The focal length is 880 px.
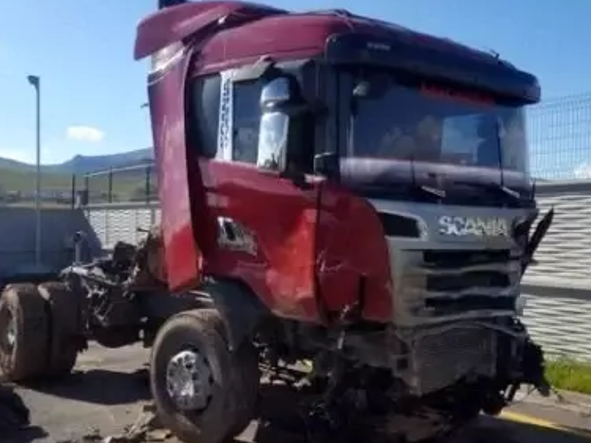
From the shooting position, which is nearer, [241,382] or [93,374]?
[241,382]

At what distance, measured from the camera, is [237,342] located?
6.11 m

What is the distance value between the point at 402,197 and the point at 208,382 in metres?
1.99

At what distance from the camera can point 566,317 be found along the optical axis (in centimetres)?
995

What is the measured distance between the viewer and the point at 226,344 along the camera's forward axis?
6.19m

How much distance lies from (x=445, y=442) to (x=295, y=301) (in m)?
1.94

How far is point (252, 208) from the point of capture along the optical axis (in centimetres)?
597

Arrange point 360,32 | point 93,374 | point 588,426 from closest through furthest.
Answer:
point 360,32 → point 588,426 → point 93,374

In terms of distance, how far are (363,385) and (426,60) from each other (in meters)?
2.18

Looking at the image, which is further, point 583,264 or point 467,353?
point 583,264

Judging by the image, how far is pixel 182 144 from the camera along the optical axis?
6.56 meters

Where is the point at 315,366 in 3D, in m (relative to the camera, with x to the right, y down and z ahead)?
(0.14, 0.99, 5.97)

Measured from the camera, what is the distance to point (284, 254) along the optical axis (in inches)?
228

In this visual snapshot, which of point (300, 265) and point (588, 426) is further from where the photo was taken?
point (588, 426)

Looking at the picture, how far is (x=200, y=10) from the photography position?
7043 mm

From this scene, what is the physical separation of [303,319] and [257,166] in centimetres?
106

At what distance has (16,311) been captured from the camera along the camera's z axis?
8.85m

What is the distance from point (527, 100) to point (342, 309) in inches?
90.4

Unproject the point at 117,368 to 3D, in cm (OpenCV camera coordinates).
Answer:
(-206, 170, 1018)

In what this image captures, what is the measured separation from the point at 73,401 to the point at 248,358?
2768mm

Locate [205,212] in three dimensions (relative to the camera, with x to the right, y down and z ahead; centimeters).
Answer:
(-65, -7, 641)

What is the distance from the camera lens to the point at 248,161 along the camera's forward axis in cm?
601

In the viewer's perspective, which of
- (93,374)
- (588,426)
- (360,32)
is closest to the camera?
(360,32)
